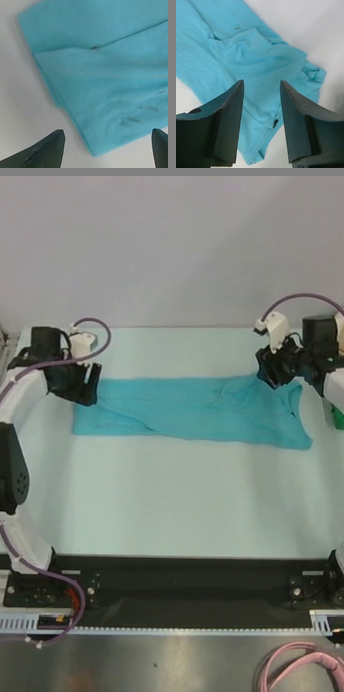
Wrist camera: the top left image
Q1. How far across, left or right, is the teal shirt near [149, 62] from the jaws (cm)?
A1. Around 4.7 cm to the right.

Q2. How far forward of the tool tip is the teal shirt near [149, 62], along the tool axis (cm)?
A2. 10.5 cm in the pointing direction.

